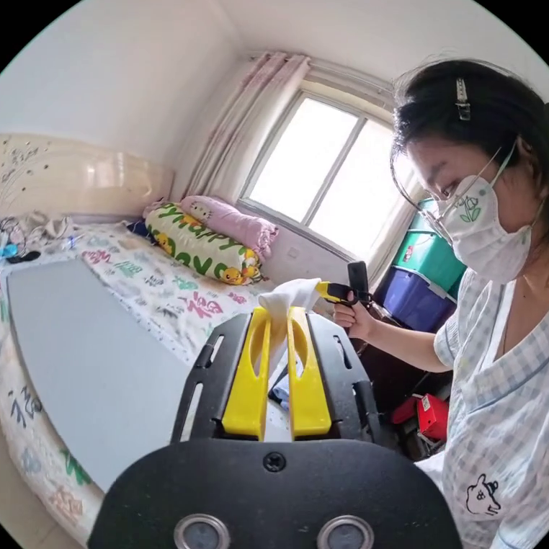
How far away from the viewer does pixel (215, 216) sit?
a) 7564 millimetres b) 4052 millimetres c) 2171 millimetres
c
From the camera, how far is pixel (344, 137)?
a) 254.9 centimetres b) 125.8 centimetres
a
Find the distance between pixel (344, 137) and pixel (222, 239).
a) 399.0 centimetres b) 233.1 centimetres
b
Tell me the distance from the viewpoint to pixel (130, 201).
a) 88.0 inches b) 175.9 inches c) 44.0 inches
a
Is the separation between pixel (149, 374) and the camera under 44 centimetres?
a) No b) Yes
a
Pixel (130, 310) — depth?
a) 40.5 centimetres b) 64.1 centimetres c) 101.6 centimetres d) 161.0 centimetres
c
